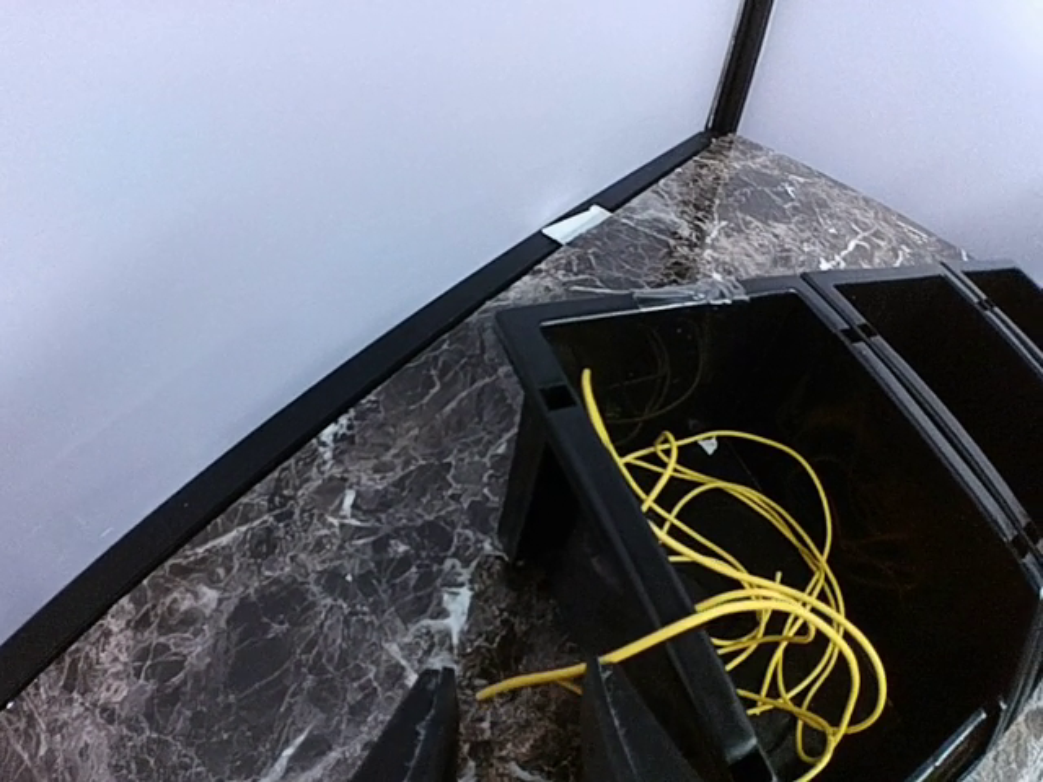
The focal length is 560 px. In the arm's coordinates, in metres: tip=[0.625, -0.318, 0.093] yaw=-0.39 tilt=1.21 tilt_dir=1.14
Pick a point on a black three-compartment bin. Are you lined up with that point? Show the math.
Black three-compartment bin: at (791, 362)
Spot straight below the gripper: (496, 745)
Offset right in the image ≈ 0.101 m
Offset up in the image ≈ 0.111 m
Image right, in the arm's axes = (cos(yaw), sin(yaw)) = (cos(-0.39), sin(-0.39)) = (0.925, -0.380)
Image up, in the arm's axes = (-sin(yaw), cos(yaw)) = (0.380, 0.925)
Move = offset right · image right + offset up · image up = 0.101 · (0.925, -0.380) + 0.111 · (0.380, 0.925) = (0.136, 0.064) m
New position = tip + move = (0.625, -0.318) + (0.136, 0.064) = (0.761, -0.254) m
Distance to move = √(0.136² + 0.064²) = 0.150 m
Lined up (within 0.02 m)? 0.150 ≥ 0.02, so no
